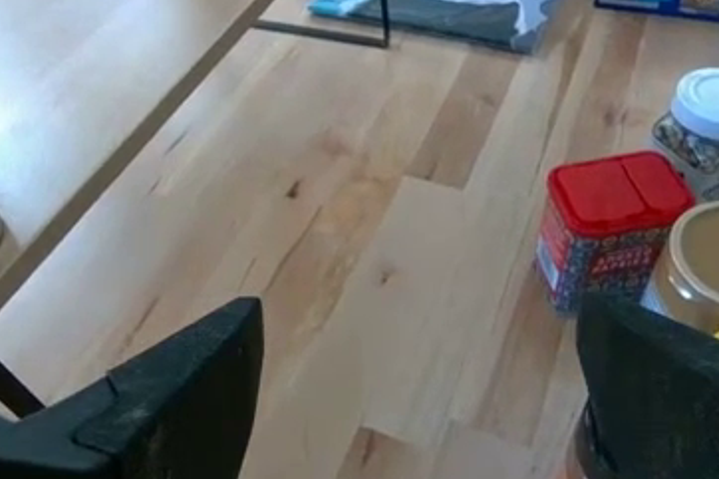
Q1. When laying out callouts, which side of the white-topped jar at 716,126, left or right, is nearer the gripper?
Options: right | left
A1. left

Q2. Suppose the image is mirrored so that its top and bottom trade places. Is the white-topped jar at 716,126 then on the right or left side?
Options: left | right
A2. right

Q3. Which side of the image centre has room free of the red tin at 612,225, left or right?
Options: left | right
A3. left

